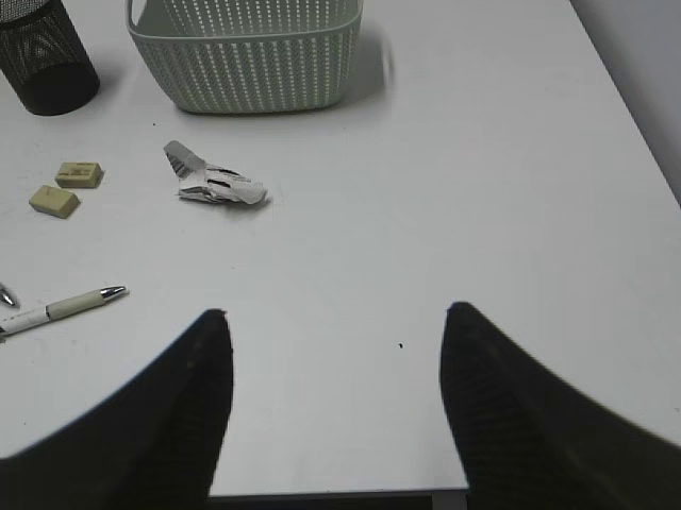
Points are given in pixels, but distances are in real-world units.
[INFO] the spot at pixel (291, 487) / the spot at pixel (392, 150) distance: 29.0 centimeters
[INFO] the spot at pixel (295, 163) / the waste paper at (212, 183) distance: 7.8 centimeters
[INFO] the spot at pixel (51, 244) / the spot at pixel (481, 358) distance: 42.2 centimeters
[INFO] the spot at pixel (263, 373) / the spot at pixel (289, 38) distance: 27.0 centimeters
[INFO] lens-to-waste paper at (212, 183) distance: 43.4 centimeters
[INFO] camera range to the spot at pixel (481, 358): 9.4 centimeters
